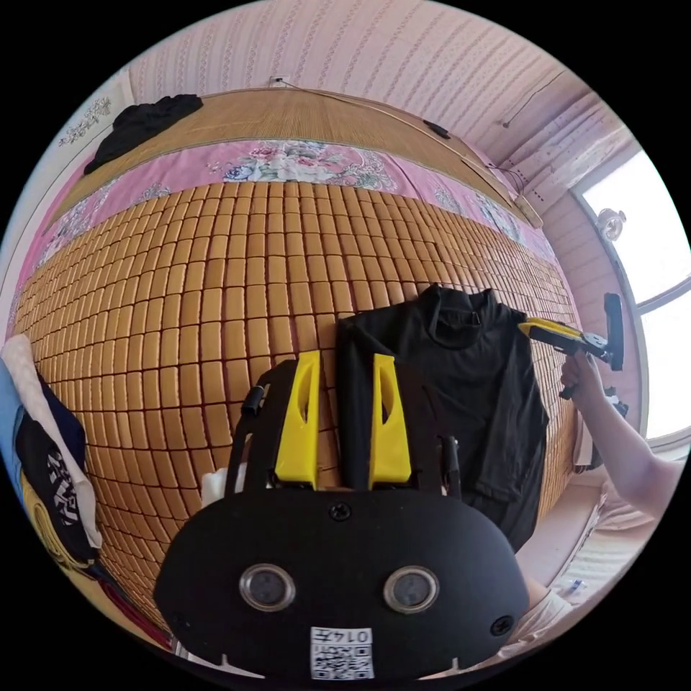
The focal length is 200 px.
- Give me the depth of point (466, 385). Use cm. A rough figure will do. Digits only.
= 27
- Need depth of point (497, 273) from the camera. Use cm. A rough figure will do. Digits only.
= 38
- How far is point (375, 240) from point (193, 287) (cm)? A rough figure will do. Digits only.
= 26
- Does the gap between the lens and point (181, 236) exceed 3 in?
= yep
